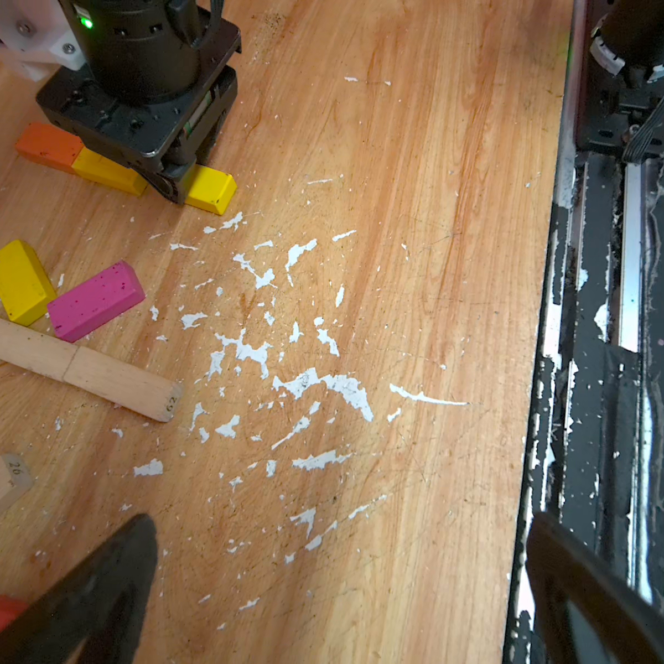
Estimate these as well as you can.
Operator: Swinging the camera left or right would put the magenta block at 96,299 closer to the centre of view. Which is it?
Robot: left
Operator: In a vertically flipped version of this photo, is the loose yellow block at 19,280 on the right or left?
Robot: left
